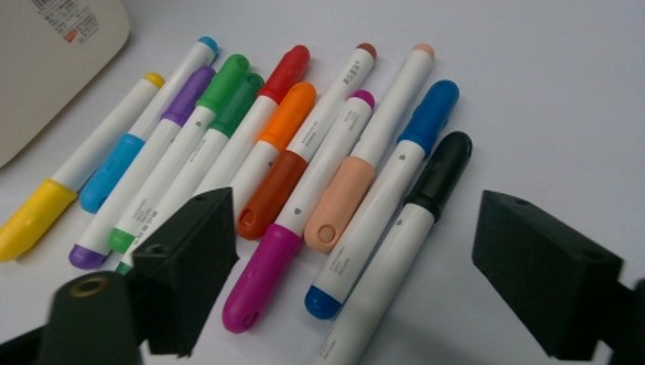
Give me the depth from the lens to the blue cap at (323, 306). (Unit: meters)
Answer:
0.137 m
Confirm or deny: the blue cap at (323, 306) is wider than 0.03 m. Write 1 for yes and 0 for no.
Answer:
0
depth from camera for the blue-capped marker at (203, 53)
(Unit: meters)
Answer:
0.225 m
